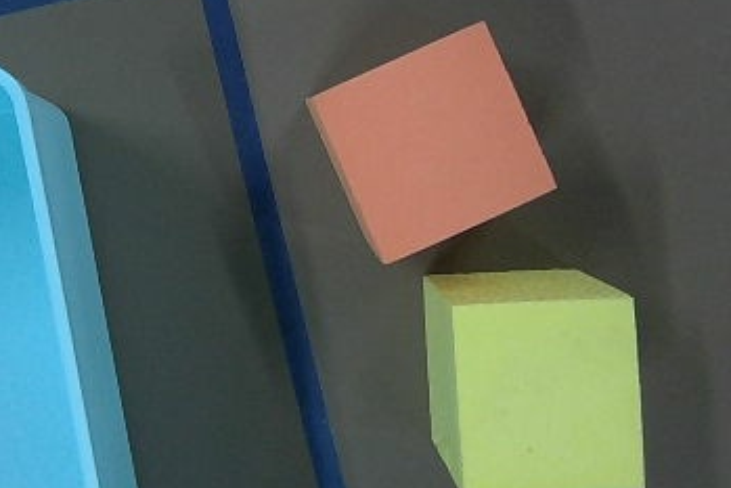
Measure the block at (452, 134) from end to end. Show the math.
Physical size: about 6.4 cm
Opposite edges: (341, 184), (519, 105)
Size in pixels = sqrt((519 - 341)^2 + (184 - 105)^2) = 195 px
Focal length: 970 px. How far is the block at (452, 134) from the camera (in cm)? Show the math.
Distance from the camera = focal length * physical size / size in pixels = 970 * 6.4 / 195 = 31.8 cm
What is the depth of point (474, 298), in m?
0.333
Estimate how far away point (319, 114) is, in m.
0.322
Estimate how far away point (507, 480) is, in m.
0.324
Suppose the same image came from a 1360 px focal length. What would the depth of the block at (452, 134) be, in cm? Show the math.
Distance from the camera = focal length * physical size / size in pixels = 1360 * 6.4 / 195 = 44.6 cm
